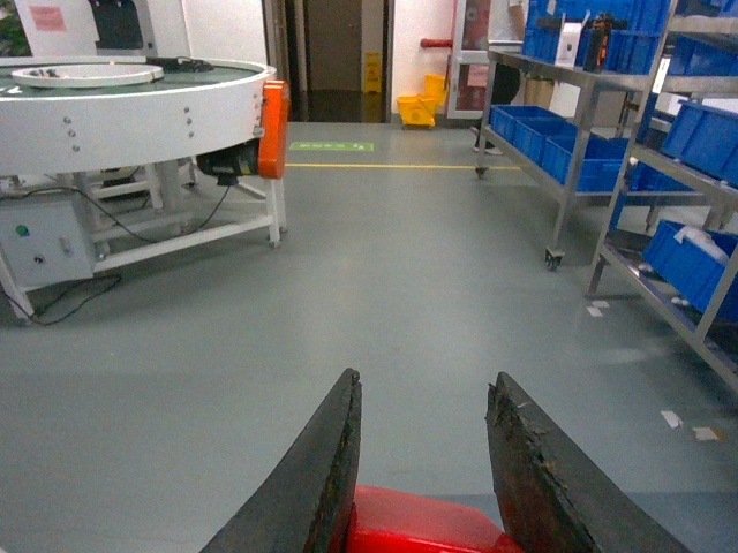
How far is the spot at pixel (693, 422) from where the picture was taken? Around 1.48 metres
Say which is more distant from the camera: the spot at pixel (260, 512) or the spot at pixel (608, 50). The spot at pixel (608, 50)
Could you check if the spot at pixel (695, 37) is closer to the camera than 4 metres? Yes
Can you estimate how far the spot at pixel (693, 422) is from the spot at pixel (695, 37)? Around 1.27 metres
